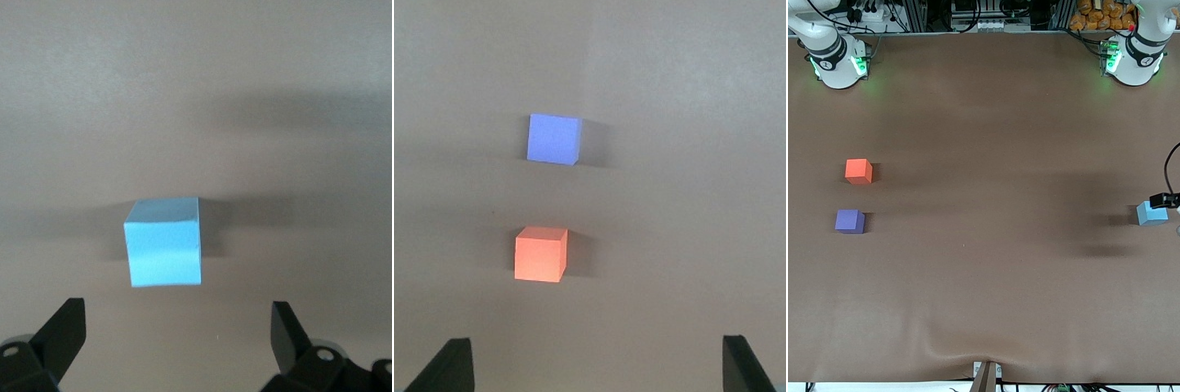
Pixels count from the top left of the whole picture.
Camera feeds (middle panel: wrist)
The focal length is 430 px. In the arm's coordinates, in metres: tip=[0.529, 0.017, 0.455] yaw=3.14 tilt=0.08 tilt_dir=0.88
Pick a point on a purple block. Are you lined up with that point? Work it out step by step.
Purple block: at (554, 138)
Where the gripper would land: (630, 176)
Offset right in the image ≈ -0.093 m
Offset up in the image ≈ 0.058 m
Image right, in the arm's axes = (cos(yaw), sin(yaw)) = (cos(3.14), sin(3.14)) = (-1.000, 0.002)
Image up, in the arm's axes = (-sin(yaw), cos(yaw)) = (-0.002, -1.000)
Move = offset right * image right + offset up * image up = -0.093 * (-1.000, 0.002) + 0.058 * (-0.002, -1.000) = (0.093, -0.058) m
New position = tip + move = (0.529, 0.017) + (0.093, -0.058) = (0.622, -0.041) m
Length of the move = sqrt(0.093^2 + (-0.058)^2) = 0.110 m
Lined up (within 0.02 m)? 0.110 >= 0.02, so no
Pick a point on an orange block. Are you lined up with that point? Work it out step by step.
Orange block: at (541, 255)
Where the gripper would land: (630, 176)
Offset right in the image ≈ -0.120 m
Offset up in the image ≈ -0.099 m
Image right, in the arm's axes = (cos(yaw), sin(yaw)) = (cos(3.14), sin(3.14)) = (-1.000, 0.002)
Image up, in the arm's axes = (-sin(yaw), cos(yaw)) = (-0.002, -1.000)
Move = offset right * image right + offset up * image up = -0.120 * (-1.000, 0.002) + (-0.099) * (-0.002, -1.000) = (0.120, 0.099) m
New position = tip + move = (0.529, 0.017) + (0.120, 0.099) = (0.649, 0.116) m
Length of the move = sqrt(0.120^2 + 0.099^2) = 0.156 m
Lined up (within 0.02 m)? 0.156 >= 0.02, so no
